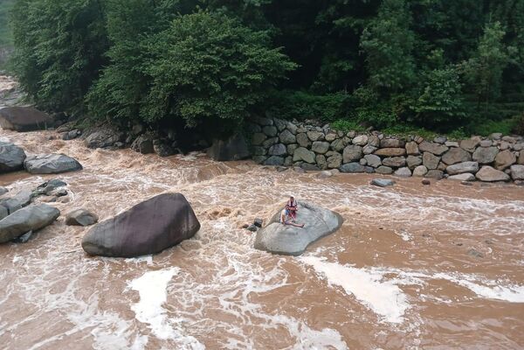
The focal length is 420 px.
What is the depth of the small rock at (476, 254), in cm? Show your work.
Opposite edges: (468, 251), (483, 255)
Real span: about 32.8 cm
Apparent span = sqrt((483 - 468)^2 + (255 - 251)^2) = 16 px
Depth = focal length * real span / apparent span = 420 * 32.8 / 16 = 861.0 cm
